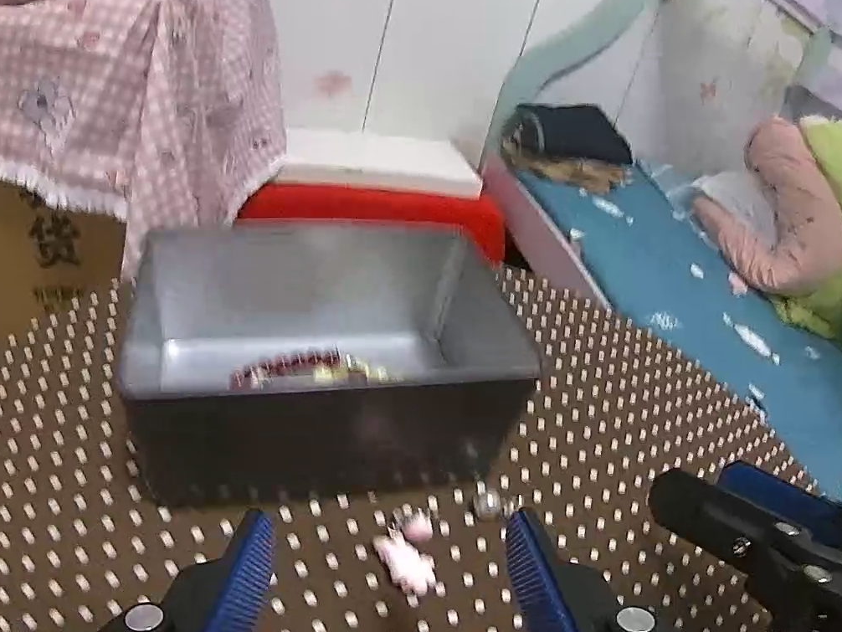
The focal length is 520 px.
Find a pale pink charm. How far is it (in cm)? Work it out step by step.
Pixel: (413, 570)
Endpoints: (376, 538), (430, 587)
Size in pixels = √((430 − 376)² + (587 − 538)²) = 73 px
True size ≈ 2.7 cm
Distance from the camera = focal length × true size ÷ size in pixels = 520 × 2.7 ÷ 73 = 19.2 cm
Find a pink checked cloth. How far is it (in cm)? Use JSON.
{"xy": [124, 90], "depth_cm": 53.3}
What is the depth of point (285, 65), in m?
1.203
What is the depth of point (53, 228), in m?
0.702
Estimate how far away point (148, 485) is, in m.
0.172
